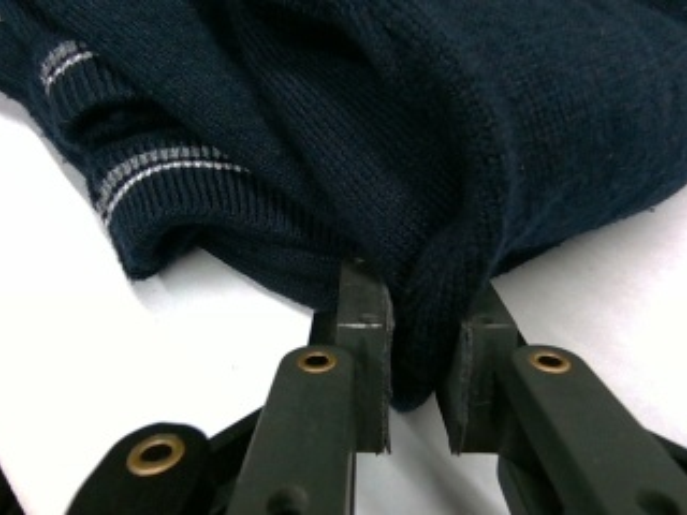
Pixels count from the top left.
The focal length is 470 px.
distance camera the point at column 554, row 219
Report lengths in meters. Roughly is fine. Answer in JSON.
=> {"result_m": 0.09}
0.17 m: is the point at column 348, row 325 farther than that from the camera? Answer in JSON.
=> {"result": false}
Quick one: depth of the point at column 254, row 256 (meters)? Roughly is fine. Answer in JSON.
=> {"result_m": 0.12}
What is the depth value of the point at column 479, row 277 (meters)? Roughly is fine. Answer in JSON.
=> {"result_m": 0.08}
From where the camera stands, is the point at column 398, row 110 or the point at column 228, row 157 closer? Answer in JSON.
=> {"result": "point at column 398, row 110"}
